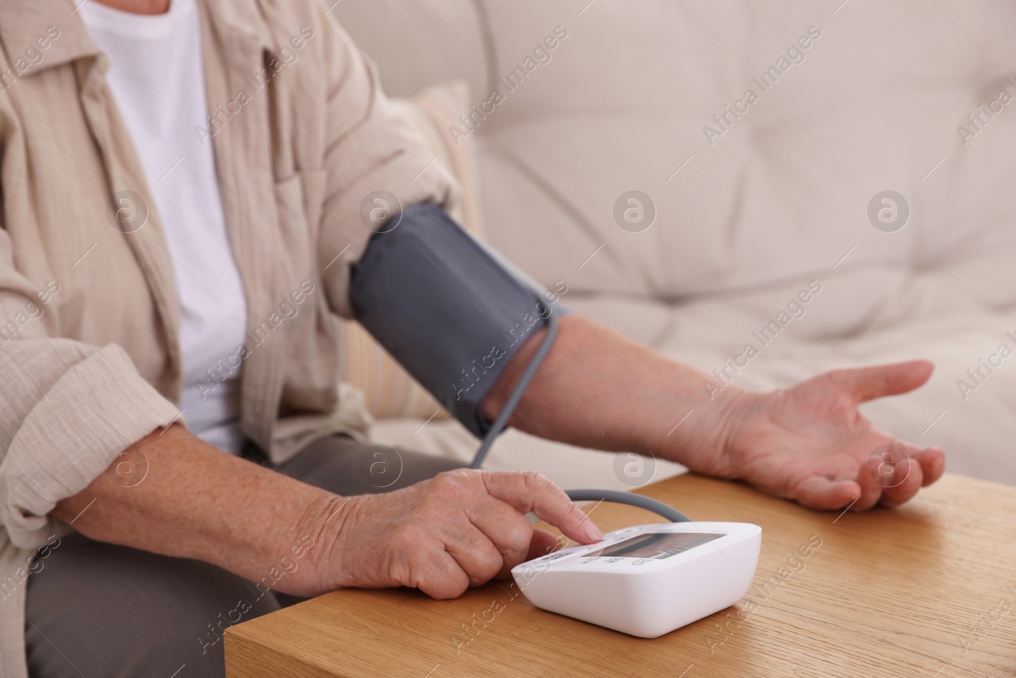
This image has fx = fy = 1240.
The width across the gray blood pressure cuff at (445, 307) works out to 14.5cm.
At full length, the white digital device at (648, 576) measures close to 12.0cm.
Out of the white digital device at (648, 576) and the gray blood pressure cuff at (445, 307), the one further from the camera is the gray blood pressure cuff.
